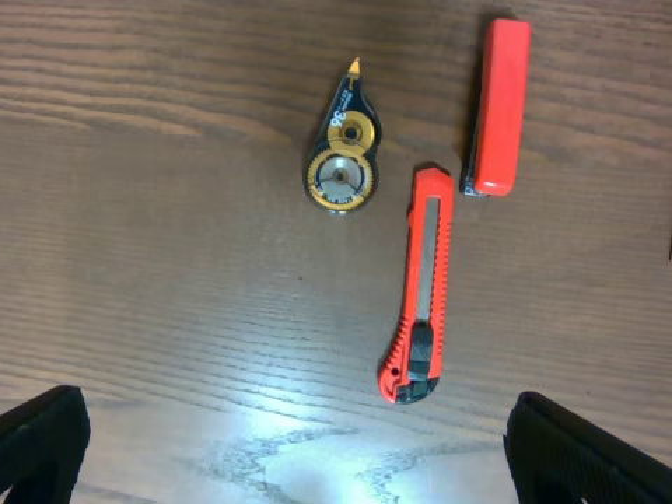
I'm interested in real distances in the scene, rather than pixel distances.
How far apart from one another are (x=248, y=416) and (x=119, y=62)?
0.25 metres

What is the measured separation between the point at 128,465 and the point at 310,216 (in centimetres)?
21.0

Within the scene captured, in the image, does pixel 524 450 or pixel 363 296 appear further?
pixel 363 296

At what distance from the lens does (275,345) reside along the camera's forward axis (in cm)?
29.8

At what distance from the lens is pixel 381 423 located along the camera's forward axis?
0.30 meters

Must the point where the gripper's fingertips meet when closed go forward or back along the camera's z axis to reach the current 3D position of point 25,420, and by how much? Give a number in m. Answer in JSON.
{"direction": "back", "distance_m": 0.022}

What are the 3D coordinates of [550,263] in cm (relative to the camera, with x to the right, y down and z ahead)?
(13.5, 0.8, 30.1)

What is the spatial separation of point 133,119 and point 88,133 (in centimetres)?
3.3

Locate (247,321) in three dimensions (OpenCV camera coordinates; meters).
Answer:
(-0.059, 0.046, 0.297)

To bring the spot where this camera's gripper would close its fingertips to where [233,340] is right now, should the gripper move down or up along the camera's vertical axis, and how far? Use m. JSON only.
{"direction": "down", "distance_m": 0.025}

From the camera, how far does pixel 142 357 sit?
0.30 m

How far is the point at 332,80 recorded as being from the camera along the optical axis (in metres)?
0.30

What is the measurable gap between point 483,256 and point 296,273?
0.12 metres

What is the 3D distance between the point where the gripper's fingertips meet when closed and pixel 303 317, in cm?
20.4

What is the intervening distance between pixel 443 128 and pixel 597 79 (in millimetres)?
101

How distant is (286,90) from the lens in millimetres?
297

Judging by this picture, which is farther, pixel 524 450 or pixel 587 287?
pixel 587 287

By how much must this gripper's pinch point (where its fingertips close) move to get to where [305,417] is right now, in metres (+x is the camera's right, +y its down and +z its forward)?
(-0.011, 0.075, 0.204)

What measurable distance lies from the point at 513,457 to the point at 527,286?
0.22m

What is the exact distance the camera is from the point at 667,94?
0.30 meters

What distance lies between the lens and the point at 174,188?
0.29 m

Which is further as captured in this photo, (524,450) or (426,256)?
(426,256)

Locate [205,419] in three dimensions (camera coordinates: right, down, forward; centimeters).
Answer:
(-8.8, 11.2, 29.7)

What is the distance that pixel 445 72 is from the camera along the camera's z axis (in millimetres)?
299

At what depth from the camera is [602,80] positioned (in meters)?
0.30
